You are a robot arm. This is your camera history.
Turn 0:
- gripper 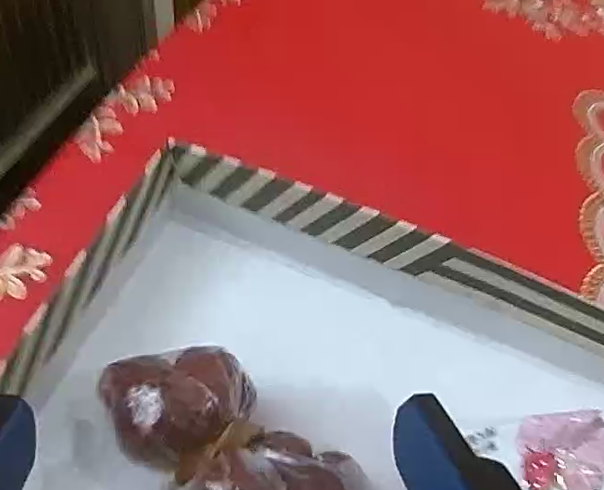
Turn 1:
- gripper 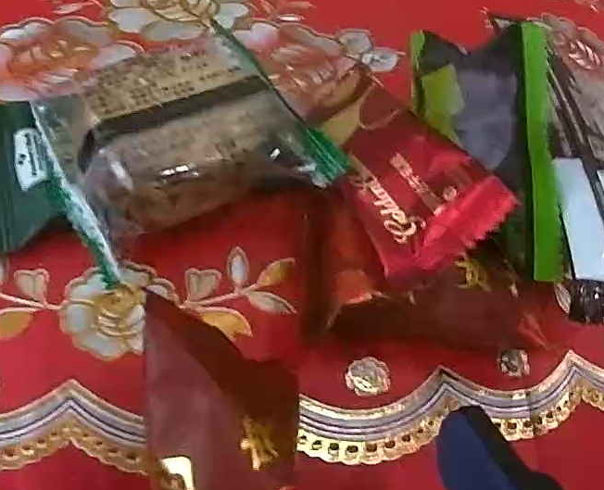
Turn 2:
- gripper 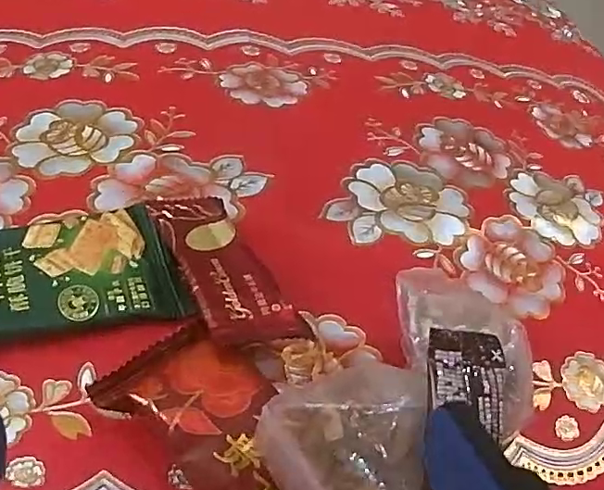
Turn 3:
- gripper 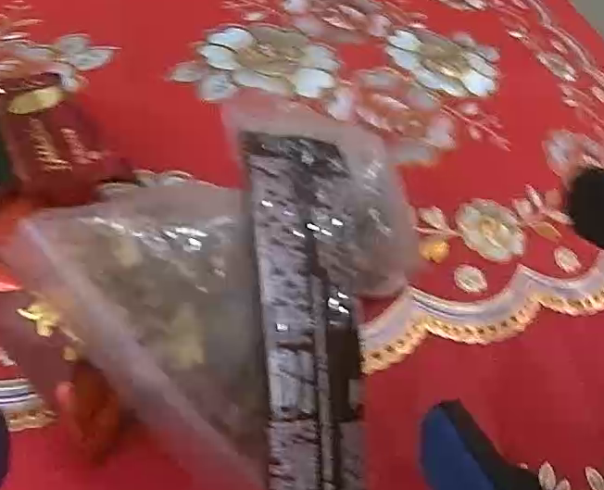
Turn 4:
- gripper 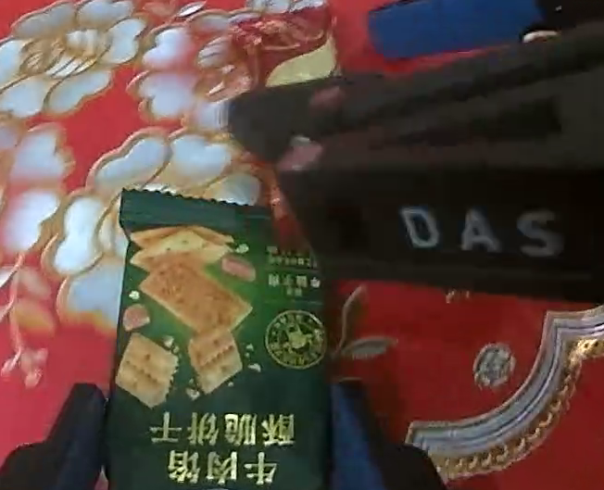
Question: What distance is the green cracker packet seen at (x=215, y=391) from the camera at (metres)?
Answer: 0.115 meters

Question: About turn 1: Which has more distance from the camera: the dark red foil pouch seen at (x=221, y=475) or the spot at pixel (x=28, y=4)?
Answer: the spot at pixel (x=28, y=4)

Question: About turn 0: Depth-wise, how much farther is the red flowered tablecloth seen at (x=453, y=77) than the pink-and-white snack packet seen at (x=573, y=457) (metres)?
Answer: 0.141 meters

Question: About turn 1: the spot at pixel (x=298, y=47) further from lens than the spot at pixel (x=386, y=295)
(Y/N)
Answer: Y

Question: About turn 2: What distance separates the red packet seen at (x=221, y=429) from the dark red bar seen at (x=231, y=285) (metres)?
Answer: 0.051 meters

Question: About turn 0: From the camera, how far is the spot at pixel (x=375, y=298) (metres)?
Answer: 0.198 meters

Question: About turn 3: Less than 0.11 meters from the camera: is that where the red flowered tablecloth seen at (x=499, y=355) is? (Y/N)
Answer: N

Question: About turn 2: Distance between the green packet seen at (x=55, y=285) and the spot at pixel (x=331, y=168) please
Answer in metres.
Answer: 0.140 meters

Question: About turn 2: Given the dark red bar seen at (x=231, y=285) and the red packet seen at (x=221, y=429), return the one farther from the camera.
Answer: the dark red bar

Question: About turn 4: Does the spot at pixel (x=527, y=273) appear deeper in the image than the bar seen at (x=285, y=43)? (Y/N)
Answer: N

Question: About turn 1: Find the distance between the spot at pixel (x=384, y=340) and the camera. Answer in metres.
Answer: 0.158 meters

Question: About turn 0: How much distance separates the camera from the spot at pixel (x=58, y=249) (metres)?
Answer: 0.197 meters

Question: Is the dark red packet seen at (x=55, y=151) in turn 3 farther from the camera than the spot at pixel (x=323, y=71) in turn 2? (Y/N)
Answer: N

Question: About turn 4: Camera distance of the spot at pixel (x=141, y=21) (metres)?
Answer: 0.180 meters

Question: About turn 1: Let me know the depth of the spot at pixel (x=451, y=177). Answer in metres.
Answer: 0.131 meters

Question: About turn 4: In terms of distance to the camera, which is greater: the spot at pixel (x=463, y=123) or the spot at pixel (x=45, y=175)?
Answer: the spot at pixel (x=45, y=175)

